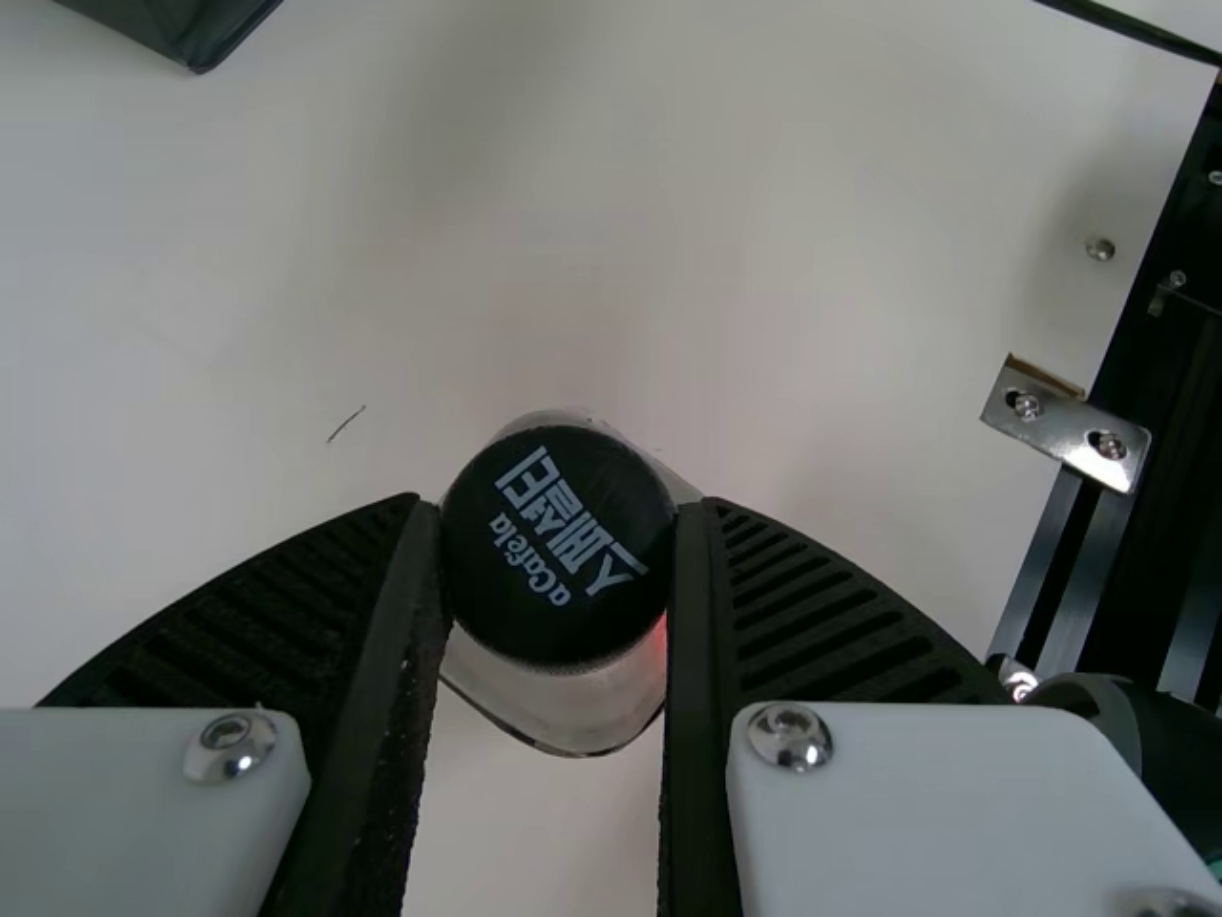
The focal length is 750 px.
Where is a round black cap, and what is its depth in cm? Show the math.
Position in the image: (558, 516)
Edge pixels: (557, 426), (557, 669)
Span in pixels = 669 − 426 = 243 px
Actual span ≈ 4.0 cm
Distance = focal length × actual span ÷ span in pixels = 750 × 4.0 ÷ 243 = 12.3 cm
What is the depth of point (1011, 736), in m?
0.07
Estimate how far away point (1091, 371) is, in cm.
34.2
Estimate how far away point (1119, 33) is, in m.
0.41
